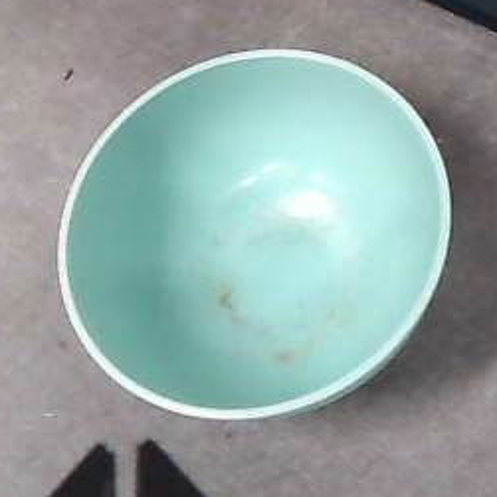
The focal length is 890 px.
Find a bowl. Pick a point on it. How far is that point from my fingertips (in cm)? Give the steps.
Where the fingertips would meet: pixel (127, 472), depth ≈ 12.3 cm
Bowl: pixel (252, 250), depth ≈ 32.1 cm
Ahead = object depth - fingertip depth = 32.1 - 12.3 = 19.8 cm
Right of the fingertips ≈ 4.7 cm
Down from the fingertips ≈ -3.3 cm
Distance = √(ahead² + right² + down²) = √(19.8² + 4.7² + (-3.3)²) = 20.6 cm
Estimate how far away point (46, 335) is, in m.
0.346
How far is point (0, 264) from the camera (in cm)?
36.5
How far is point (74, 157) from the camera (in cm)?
37.1
